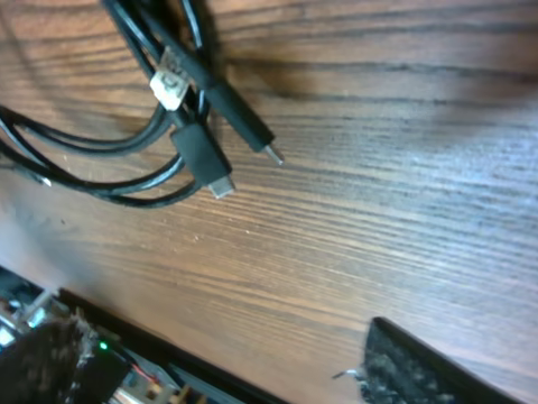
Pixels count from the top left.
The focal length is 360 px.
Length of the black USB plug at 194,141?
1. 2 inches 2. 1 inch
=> 2
